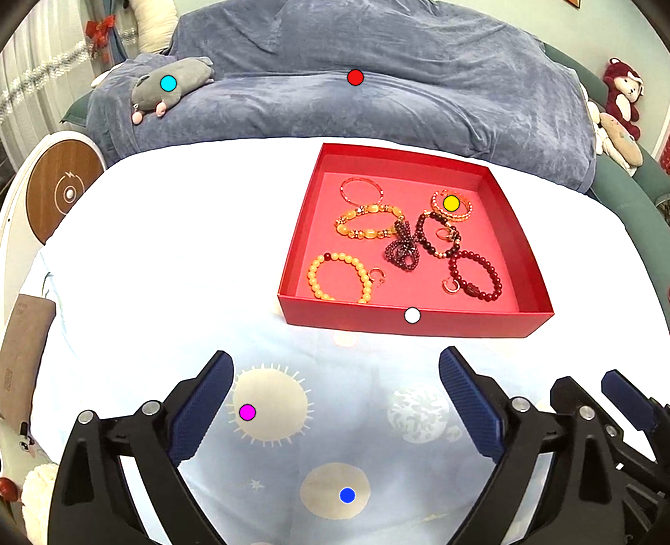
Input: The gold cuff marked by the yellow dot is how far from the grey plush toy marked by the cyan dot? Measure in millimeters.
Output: 1102 millimeters
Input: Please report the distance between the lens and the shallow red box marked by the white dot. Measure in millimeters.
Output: 190 millimeters
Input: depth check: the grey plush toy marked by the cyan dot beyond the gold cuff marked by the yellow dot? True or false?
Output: true
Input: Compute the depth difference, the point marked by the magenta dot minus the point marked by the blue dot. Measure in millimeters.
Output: 37 millimeters
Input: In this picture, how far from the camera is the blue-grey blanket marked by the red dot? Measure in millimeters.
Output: 848 millimeters
